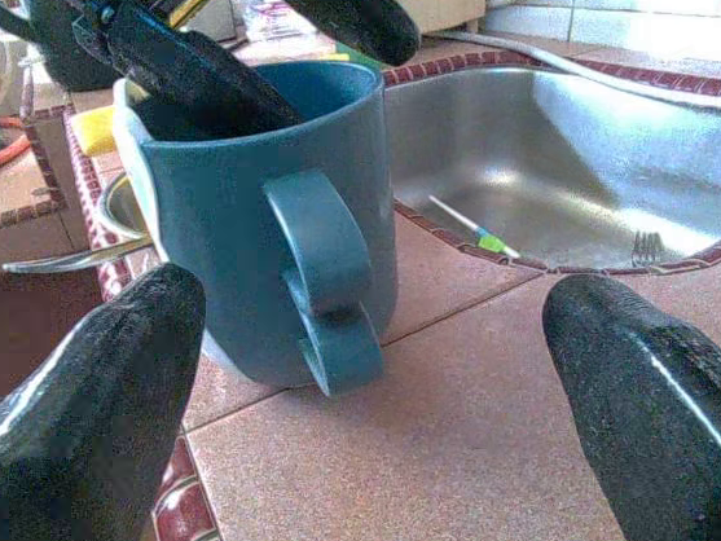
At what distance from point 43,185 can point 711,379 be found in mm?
749

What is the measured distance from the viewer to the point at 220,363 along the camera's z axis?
0.166 meters

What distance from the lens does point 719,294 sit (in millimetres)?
205

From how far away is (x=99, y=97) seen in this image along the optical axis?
0.596 metres

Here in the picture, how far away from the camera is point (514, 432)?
15.9cm

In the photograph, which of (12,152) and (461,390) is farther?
(12,152)

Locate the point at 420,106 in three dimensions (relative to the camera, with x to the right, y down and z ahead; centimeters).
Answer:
(6.5, -18.2, 58.0)

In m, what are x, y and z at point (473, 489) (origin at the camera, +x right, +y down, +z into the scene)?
(0.031, 0.060, 0.145)

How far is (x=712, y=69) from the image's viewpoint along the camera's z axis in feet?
1.528

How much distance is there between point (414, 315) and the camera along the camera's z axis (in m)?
0.211

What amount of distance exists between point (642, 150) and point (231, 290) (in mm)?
470

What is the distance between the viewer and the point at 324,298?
0.118 m

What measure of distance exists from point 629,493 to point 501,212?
528mm

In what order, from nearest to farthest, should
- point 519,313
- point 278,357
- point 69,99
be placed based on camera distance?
point 278,357 → point 519,313 → point 69,99

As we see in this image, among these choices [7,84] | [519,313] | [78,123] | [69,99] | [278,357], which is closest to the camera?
[278,357]

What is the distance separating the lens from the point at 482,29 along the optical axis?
0.697 metres

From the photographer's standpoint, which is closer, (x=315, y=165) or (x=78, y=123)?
(x=315, y=165)

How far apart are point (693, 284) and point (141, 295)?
21.1 cm

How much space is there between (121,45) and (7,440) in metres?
0.135

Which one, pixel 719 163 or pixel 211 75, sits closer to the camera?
pixel 211 75

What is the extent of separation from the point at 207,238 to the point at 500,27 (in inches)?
26.36

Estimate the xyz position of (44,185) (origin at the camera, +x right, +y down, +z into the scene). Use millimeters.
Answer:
(-405, -109, 648)

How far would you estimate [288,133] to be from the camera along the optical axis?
4.66 inches
